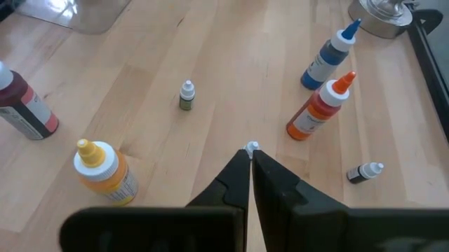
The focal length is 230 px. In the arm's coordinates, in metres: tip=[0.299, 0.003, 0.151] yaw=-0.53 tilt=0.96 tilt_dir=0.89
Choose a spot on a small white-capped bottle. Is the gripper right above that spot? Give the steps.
Small white-capped bottle: at (187, 88)
Going straight down, the gripper lands at: (202, 224)
Error right in the image: about -0.032 m
Error up in the image: about 0.144 m
Image right, in the arm's axes = (cos(yaw), sin(yaw)) = (cos(-0.53), sin(-0.53)) = (0.863, -0.506)
Image up, in the arm's axes = (-sin(yaw), cos(yaw)) = (0.506, 0.863)
Move = error right * image right + error up * image up = -0.032 * (0.863, -0.506) + 0.144 * (0.506, 0.863) = (0.045, 0.140) m
Goal = tip + move = (0.299, 0.003) + (0.045, 0.140) = (0.344, 0.143) m
Distance to move = sqrt(0.045^2 + 0.140^2) = 0.147 m
Lined up (within 0.02 m)? 0.147 >= 0.02, so no
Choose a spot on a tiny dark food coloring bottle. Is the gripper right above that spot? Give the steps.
Tiny dark food coloring bottle: at (363, 172)
Going straight down, the gripper lands at: (202, 224)
Error right in the image: about 0.192 m
Error up in the image: about 0.060 m
Image right, in the arm's axes = (cos(yaw), sin(yaw)) = (cos(-0.53), sin(-0.53)) = (0.863, -0.506)
Image up, in the arm's axes = (-sin(yaw), cos(yaw)) = (0.506, 0.863)
Move = error right * image right + error up * image up = 0.192 * (0.863, -0.506) + 0.060 * (0.506, 0.863) = (0.196, -0.045) m
Goal = tip + move = (0.299, 0.003) + (0.196, -0.045) = (0.495, -0.042) m
Distance to move = sqrt(0.196^2 + (-0.045)^2) = 0.201 m
Lined up (within 0.02 m)? 0.201 >= 0.02, so no
